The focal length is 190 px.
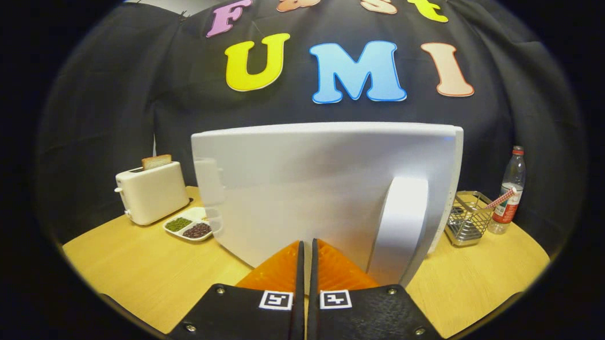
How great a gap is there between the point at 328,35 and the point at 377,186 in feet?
2.347

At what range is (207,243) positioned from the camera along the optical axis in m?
0.306

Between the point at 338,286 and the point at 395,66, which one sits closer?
the point at 338,286

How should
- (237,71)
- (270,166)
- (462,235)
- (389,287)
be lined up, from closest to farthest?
(389,287), (270,166), (462,235), (237,71)

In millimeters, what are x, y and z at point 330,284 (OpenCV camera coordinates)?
(14, 71, 82)

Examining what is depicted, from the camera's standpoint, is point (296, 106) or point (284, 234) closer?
point (284, 234)

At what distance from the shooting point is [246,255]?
0.233 meters

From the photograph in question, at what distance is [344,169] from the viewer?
12.0cm

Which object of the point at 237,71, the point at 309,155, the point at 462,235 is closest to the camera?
the point at 309,155

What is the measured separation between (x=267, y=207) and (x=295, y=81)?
56.1 cm

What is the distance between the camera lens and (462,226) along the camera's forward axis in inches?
8.71

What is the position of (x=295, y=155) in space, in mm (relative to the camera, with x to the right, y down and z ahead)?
(-5, -12, 138)

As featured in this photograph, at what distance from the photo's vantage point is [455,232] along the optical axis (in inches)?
9.09

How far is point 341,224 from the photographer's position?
12.9cm

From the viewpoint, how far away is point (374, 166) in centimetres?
11.0

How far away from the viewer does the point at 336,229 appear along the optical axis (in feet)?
0.433

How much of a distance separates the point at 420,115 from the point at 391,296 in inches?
23.12

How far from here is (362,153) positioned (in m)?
0.112

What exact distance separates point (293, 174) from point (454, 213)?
389 millimetres

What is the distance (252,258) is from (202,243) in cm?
15.3

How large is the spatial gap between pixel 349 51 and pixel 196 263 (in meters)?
0.781

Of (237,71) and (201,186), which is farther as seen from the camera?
(237,71)

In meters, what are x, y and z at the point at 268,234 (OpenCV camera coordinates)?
(-0.036, 0.077, 0.182)
